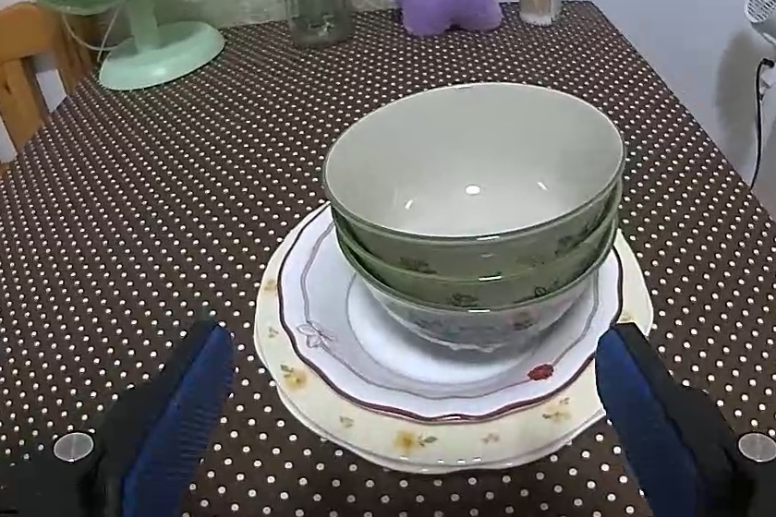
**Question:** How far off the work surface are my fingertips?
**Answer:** The drop is 6.0 in.

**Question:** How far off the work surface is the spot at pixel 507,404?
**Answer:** It's 2.0 in up.

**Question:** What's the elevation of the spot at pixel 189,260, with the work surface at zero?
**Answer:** It's 0.0 in up.

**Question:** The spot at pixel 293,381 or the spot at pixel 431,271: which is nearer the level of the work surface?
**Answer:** The spot at pixel 293,381 is lower.

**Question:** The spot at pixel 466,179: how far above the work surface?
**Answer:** Its height is 3.6 in.

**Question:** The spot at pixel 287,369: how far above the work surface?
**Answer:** It's 1.6 in up.

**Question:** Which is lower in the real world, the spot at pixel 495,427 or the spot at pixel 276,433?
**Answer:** It's the spot at pixel 276,433.

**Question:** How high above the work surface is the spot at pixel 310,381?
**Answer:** It's 1.7 in up.

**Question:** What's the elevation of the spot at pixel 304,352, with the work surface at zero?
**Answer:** Its height is 1.9 in.

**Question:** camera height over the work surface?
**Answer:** The camera is at 10.2 in.

